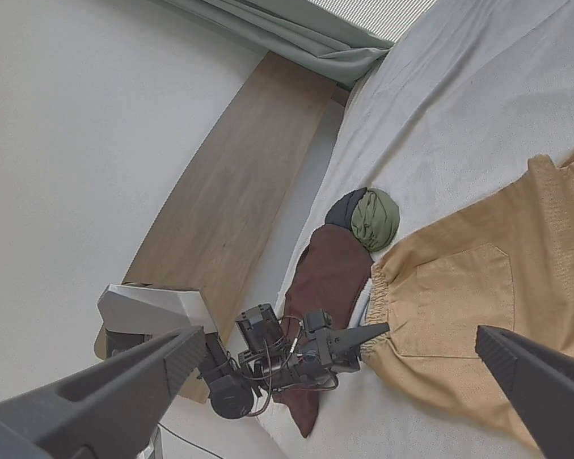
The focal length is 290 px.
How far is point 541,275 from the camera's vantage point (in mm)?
190

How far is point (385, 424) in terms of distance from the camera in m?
0.341

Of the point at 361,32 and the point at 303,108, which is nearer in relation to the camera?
the point at 361,32

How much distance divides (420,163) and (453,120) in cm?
10.3

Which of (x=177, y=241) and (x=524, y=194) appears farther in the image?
(x=177, y=241)

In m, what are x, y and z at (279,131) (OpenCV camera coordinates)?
(-0.037, -0.413, 1.217)

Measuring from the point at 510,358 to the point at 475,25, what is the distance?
0.734 metres

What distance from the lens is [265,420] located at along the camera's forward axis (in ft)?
2.331

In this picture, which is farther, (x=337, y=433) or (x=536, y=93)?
(x=337, y=433)

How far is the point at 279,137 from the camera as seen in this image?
1.211 m

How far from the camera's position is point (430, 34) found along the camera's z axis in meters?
0.714

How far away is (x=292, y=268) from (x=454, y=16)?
0.930 metres

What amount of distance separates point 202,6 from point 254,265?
1.197 m

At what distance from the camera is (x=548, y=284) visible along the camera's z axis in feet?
0.591

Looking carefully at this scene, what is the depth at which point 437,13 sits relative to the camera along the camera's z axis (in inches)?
28.81

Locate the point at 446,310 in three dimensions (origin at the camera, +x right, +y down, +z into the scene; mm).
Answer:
(178, 99, 305)

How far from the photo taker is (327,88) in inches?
52.95

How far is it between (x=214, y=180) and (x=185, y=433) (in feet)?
2.794

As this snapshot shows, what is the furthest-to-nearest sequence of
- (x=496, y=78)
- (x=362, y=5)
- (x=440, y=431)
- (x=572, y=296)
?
(x=362, y=5) > (x=496, y=78) > (x=440, y=431) > (x=572, y=296)

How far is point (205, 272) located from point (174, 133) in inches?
22.22

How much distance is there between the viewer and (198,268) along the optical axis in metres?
0.997

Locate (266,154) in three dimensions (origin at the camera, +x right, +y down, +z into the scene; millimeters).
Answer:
(-86, -300, 1173)

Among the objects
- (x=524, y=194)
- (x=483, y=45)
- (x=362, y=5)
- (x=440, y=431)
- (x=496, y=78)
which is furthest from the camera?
(x=362, y=5)
